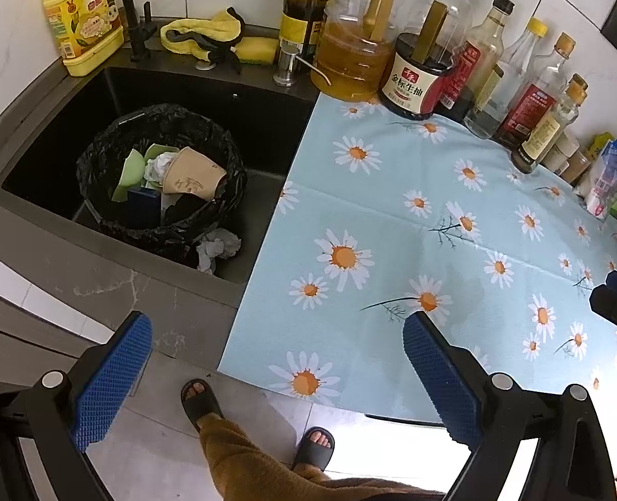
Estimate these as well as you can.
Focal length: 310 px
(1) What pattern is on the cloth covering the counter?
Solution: It has white daisies with orange centres on a light blue background.
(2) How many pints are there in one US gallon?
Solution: There are 8 US pints in one US gallon.
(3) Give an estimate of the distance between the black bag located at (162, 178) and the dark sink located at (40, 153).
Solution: 224mm.
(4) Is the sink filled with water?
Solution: No, it isn't.
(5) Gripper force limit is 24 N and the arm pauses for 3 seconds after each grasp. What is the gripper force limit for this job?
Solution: 24 N
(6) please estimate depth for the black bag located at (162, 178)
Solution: 422mm.
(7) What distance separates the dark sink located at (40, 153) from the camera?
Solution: 344mm.
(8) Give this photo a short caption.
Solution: Kitchen counter beside a sink holding rubbish
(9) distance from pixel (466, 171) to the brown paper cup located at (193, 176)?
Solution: 410mm.
